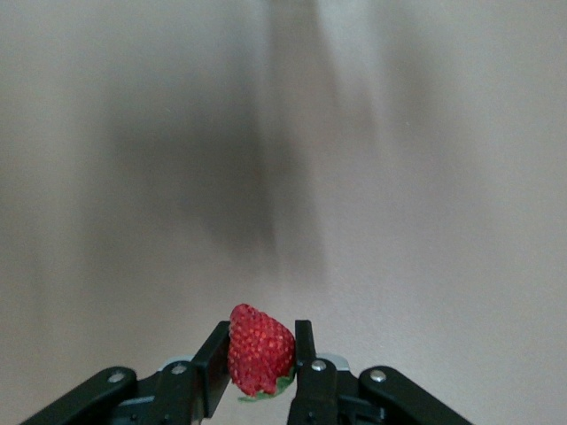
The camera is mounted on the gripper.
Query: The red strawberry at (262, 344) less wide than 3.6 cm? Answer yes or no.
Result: Yes.
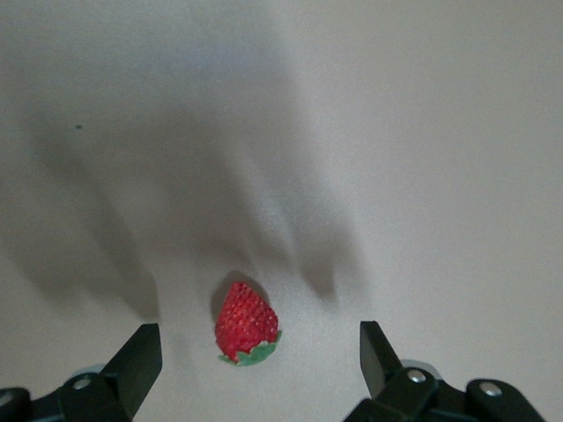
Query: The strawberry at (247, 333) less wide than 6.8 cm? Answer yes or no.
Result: Yes.
